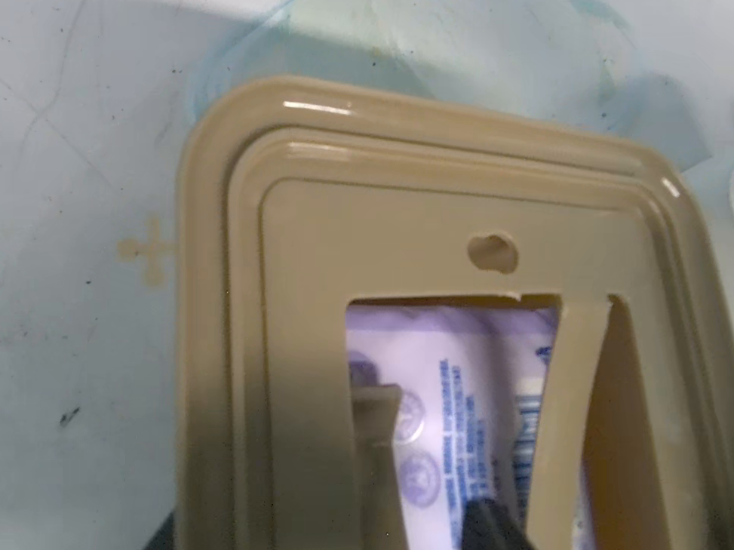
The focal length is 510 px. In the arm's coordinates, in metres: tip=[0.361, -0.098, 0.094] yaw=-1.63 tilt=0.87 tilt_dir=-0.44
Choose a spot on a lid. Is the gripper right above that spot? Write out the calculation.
Lid: pixel (349, 196)
Where the gripper would land: (235, 464)
Error right in the picture ≈ -0.006 m, ignoring height (the point only appears right of the landing spot because of the viewpoint)
Error up in the picture ≈ 0.051 m
Picture right, in the arm's axes = (cos(yaw), sin(yaw)) = (cos(-1.63), sin(-1.63)) = (-0.059, -0.998)
Picture up, in the arm's axes = (-sin(yaw), cos(yaw)) = (0.998, -0.059)
Move = error right × picture right + error up × picture up = -0.006 × (-0.059, -0.998) + 0.051 × (0.998, -0.059) = (0.051, 0.003) m
Target = tip + move = (0.361, -0.098) + (0.051, 0.003) = (0.412, -0.095) m
Length of the move = √(0.051² + 0.003²) = 0.051 m
Lined up (within 0.02 m)? 0.051 ≥ 0.02, so no
